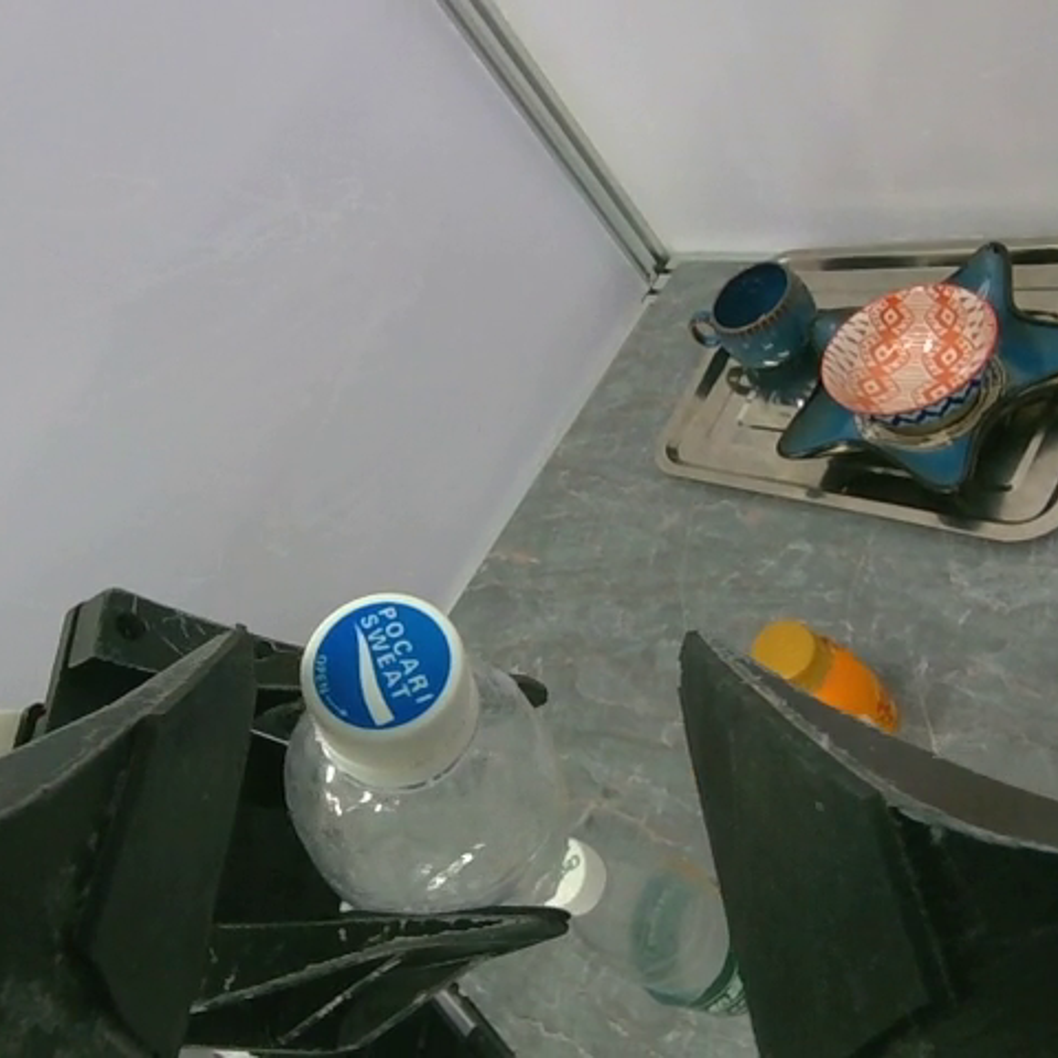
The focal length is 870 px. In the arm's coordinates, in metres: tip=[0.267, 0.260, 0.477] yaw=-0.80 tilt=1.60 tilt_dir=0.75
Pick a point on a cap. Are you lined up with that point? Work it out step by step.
Cap: pixel (386, 677)
Going straight down, the gripper lands at: (472, 654)
Gap right in the picture ≈ -0.013 m
Gap up in the picture ≈ -0.002 m
Picture right, in the arm's axes = (cos(yaw), sin(yaw)) = (cos(-0.80), sin(-0.80)) = (0.697, -0.717)
Picture up, in the arm's axes = (-sin(yaw), cos(yaw)) = (0.717, 0.697)
Move = gap right × picture right + gap up × picture up = -0.013 × (0.697, -0.717) + (-0.002) × (0.717, 0.697) = (-0.010, 0.008) m
Target = tip + move = (0.267, 0.260) + (-0.010, 0.008) = (0.257, 0.268) m
Length of the move = √((-0.010)² + 0.008²) = 0.013 m
Lined up (within 0.02 m)? 0.013 < 0.02, so yes
